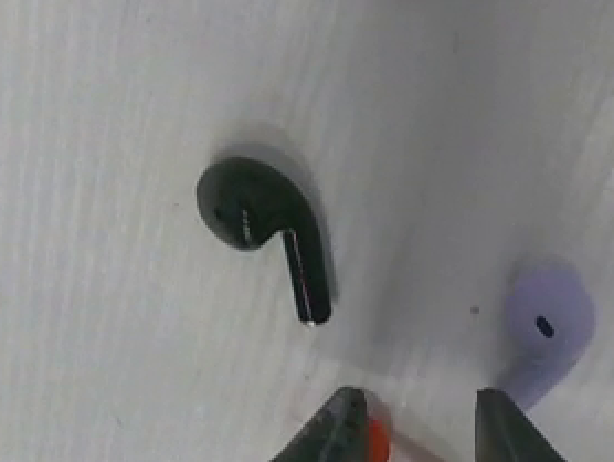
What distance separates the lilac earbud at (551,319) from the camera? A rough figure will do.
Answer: around 15 cm
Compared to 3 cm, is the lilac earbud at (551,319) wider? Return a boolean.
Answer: false
